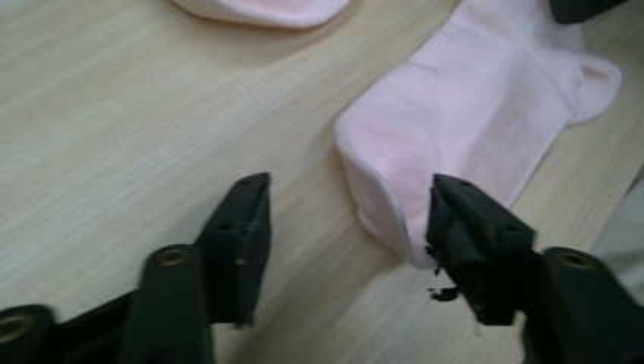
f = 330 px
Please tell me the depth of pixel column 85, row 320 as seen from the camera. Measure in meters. Pixel column 85, row 320 sits about 0.060 meters away.
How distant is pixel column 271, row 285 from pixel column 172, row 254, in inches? Estimated: 2.0 inches.
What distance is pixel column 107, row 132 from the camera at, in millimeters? It's 117 millimeters away.
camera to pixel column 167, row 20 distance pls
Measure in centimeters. Roughly 13.7 centimeters.
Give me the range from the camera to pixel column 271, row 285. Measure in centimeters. The camera is 11.2 centimeters from pixel column 271, row 285.
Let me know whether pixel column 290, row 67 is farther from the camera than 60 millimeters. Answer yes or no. Yes.
